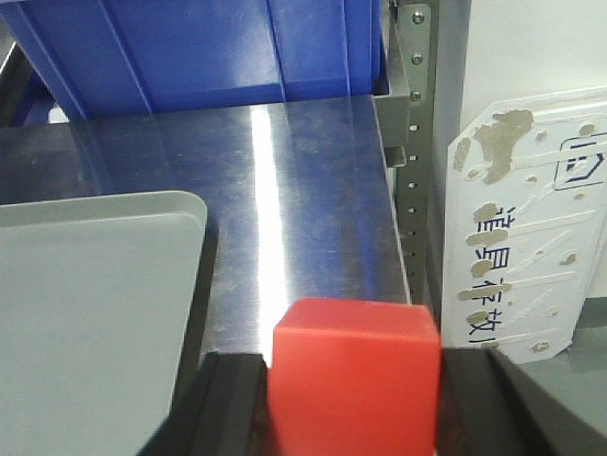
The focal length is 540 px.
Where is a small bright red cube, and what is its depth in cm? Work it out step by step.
Location: (353, 391)
Opposite edges: (268, 393), (437, 406)
Apparent size = sqrt((437 - 268)^2 + (406 - 393)^2) = 169 px
True size ≈ 3.1 cm
Distance from the camera = focal length * true size / apparent size = 540 * 3.1 / 169 = 9.9 cm
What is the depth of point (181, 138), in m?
0.49
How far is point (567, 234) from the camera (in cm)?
95.9
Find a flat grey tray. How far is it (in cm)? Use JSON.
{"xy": [89, 326], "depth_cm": 34.1}
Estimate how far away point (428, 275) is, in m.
1.08
